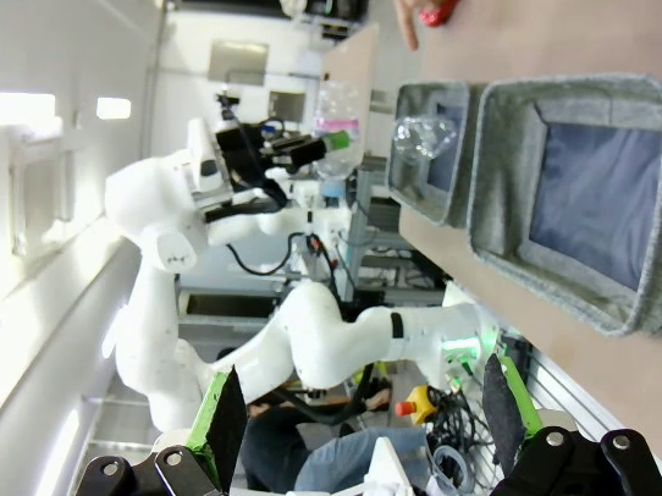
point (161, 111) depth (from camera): 5.33 m.
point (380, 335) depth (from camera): 0.85 m.
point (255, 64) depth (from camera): 5.46 m.
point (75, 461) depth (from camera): 2.76 m.
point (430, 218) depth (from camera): 0.67 m.
